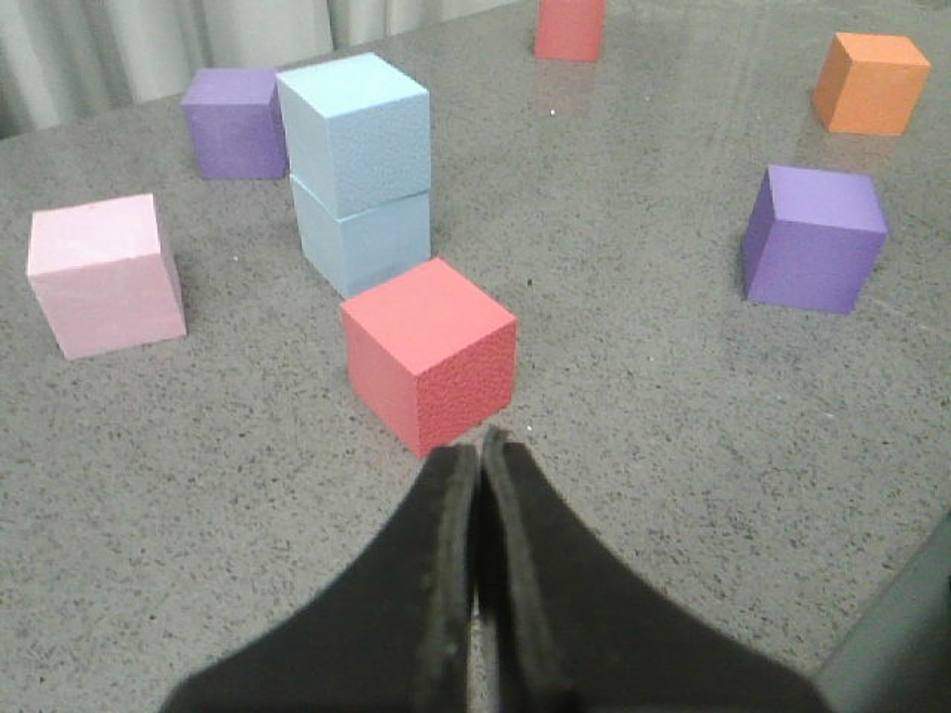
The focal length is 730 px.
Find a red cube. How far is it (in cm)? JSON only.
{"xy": [433, 373], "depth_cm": 31.9}
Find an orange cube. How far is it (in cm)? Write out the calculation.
Position in the image: (872, 83)
Edge pixels: (868, 135), (875, 34)
Span in the image = √((875 − 868)² + (135 − 34)²) = 101 px
Actual span ≈ 8.1 cm
Distance from the camera = focal length × actual span ÷ span in the image = 730 × 8.1 ÷ 101 = 58.5 cm
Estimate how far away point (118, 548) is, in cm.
31.6
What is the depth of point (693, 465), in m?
0.353
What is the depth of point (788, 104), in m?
0.649
